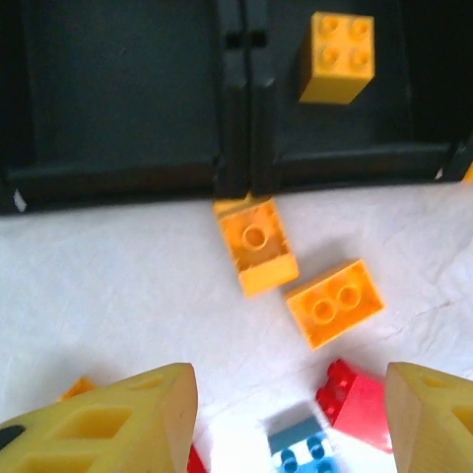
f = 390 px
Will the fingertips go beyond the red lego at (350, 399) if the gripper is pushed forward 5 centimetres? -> no
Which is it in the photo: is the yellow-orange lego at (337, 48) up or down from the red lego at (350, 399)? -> up
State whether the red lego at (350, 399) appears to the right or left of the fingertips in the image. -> right
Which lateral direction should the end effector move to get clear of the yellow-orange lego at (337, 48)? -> left
